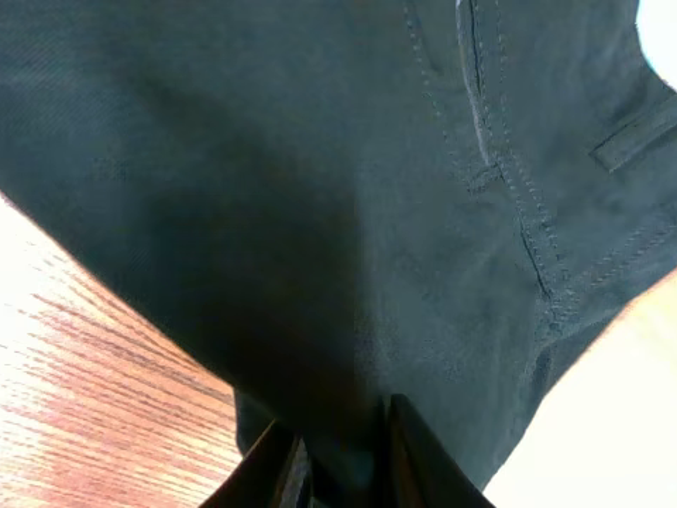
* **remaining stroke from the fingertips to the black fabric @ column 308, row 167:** 84 millimetres
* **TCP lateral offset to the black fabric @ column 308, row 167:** left by 15 millimetres
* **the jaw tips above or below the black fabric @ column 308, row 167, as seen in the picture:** below
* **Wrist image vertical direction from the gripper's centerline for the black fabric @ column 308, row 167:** up
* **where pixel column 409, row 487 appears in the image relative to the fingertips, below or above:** below
